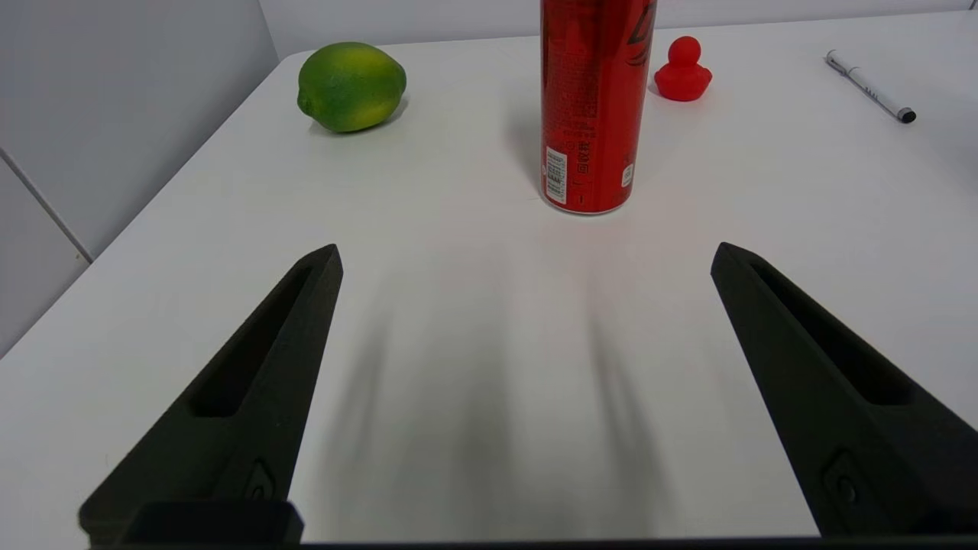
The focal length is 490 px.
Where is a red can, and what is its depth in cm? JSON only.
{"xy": [596, 31], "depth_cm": 23.0}
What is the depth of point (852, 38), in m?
0.504
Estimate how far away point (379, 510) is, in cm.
18.1
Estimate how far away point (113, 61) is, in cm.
33.3
